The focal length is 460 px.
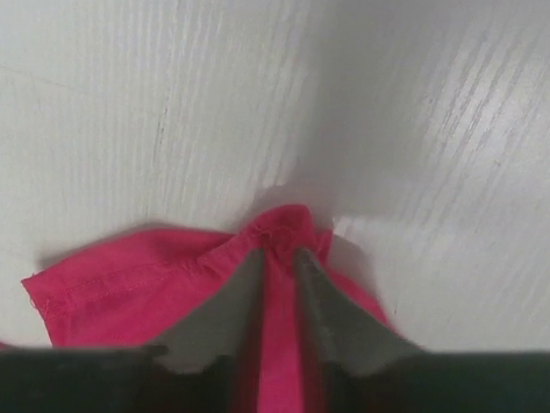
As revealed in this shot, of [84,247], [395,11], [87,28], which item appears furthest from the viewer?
[84,247]

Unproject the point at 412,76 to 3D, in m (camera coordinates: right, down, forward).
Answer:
(0.039, -0.037, 0.127)

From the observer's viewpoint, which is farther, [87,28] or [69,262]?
[69,262]

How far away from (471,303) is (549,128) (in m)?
0.06

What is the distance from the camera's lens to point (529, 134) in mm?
126

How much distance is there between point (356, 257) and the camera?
0.523 feet

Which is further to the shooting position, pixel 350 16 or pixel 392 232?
pixel 392 232

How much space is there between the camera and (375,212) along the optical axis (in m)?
0.15

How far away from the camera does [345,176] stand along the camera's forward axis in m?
0.15

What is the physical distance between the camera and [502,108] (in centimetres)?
12.5

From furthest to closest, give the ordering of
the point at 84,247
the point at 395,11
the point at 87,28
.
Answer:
the point at 84,247 → the point at 87,28 → the point at 395,11

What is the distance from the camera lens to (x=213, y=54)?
139 millimetres

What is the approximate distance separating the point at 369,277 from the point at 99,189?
0.11 metres

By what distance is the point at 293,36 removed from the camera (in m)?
0.13

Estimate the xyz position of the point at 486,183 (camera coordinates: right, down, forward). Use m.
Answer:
(0.064, -0.007, 0.135)

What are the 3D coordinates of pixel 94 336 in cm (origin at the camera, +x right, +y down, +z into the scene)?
(-8.1, 5.8, 20.5)

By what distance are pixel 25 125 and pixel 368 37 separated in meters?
0.13

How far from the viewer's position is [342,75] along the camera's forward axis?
0.433 feet

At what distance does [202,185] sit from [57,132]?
0.06 meters

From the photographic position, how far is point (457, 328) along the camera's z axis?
16.1 centimetres

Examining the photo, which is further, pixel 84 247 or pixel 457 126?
pixel 84 247

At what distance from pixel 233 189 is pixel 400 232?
59mm

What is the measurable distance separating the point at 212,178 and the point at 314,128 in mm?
41
